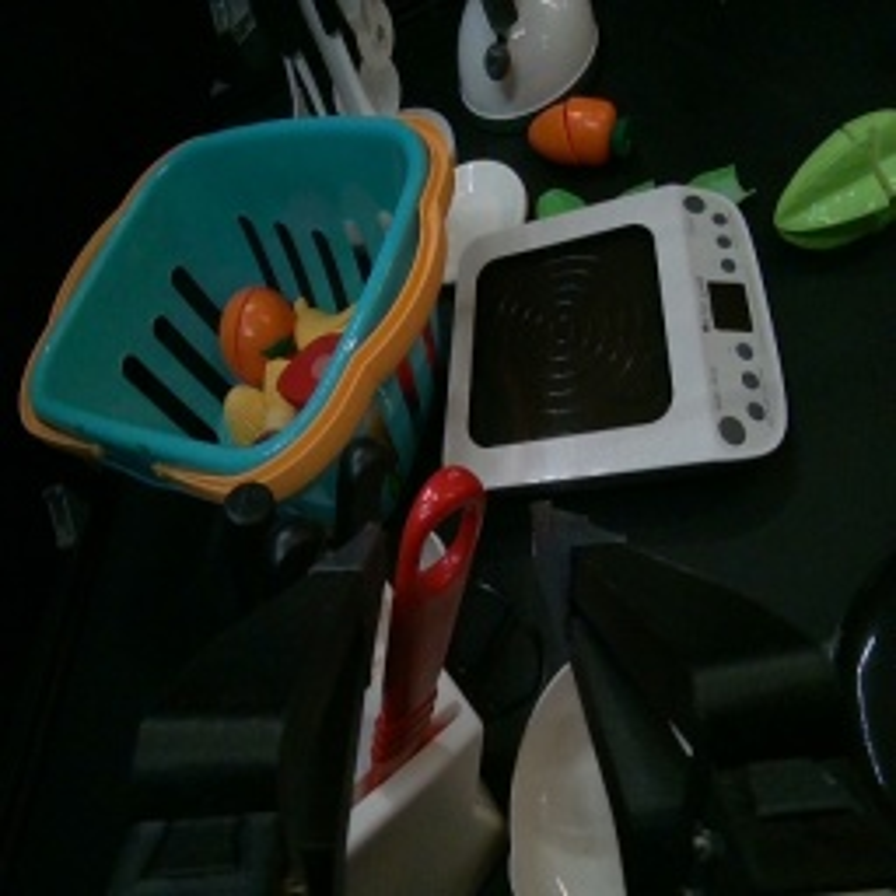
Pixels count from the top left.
Q: How far into the scene is the white kitchen scale, counting from the camera?
A: 12.4 inches
Q: Exceeds 3 inches in width: the white kitchen scale?
A: yes
